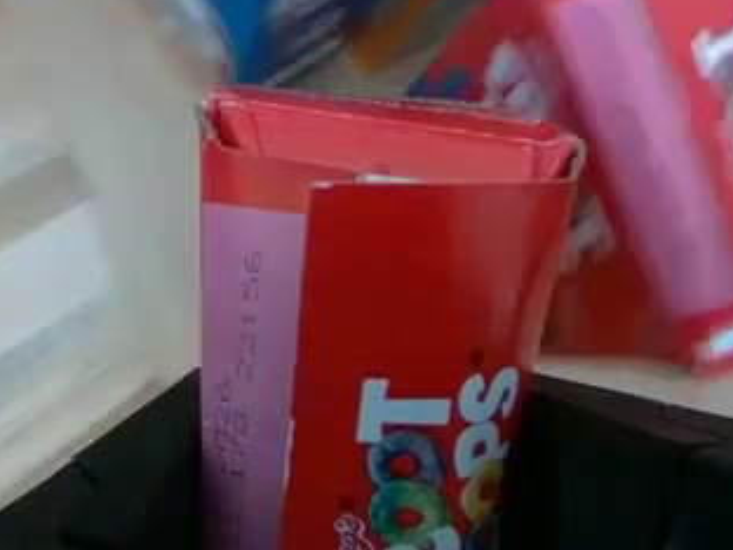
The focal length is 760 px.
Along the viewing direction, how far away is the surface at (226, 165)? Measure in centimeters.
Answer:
7.0 centimeters
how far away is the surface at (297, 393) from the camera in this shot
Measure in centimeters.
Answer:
7.2 centimeters
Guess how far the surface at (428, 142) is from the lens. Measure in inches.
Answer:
2.9 inches
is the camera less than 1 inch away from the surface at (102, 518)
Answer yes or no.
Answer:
no
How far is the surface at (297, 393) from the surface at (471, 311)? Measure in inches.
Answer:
0.7 inches
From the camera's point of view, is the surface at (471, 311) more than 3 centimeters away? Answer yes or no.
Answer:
yes
